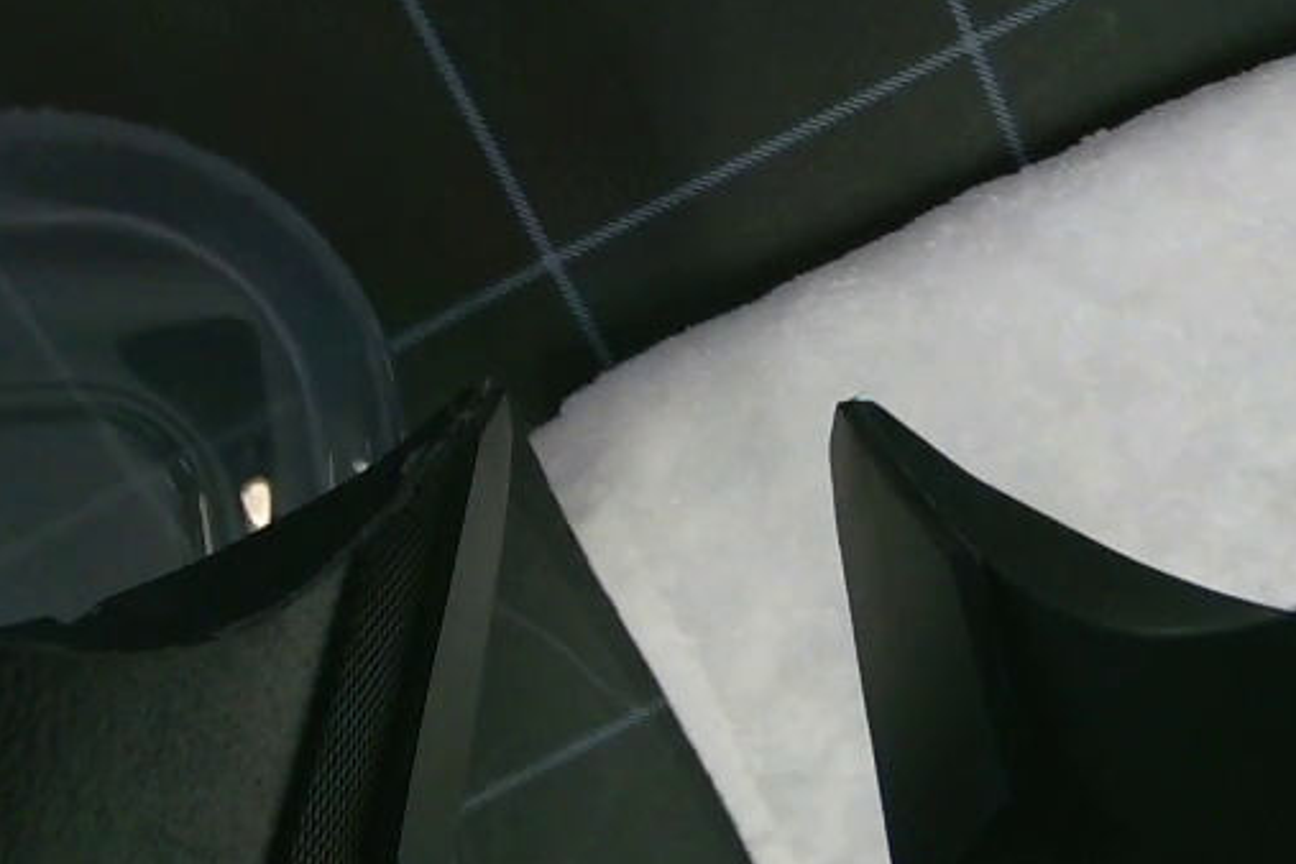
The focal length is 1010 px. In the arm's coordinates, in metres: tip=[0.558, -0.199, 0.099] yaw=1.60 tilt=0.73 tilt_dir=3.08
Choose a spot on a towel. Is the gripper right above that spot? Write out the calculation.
Towel: pixel (1210, 336)
Going straight down, the gripper lands at: (644, 313)
Offset right in the image ≈ 0.129 m
Offset up in the image ≈ -0.006 m
Image right, in the arm's axes = (cos(yaw), sin(yaw)) = (cos(1.60), sin(1.60)) = (-0.029, 1.000)
Image up, in the arm's axes = (-sin(yaw), cos(yaw)) = (-1.000, -0.029)
Move = offset right × image right + offset up × image up = 0.129 × (-0.029, 1.000) + (-0.006) × (-1.000, -0.029) = (0.002, 0.129) m
New position = tip + move = (0.558, -0.199) + (0.002, 0.129) = (0.560, -0.070) m
Distance to move = √(0.002² + 0.129²) = 0.129 m
Lined up (within 0.02 m)? 0.129 ≥ 0.02, so no
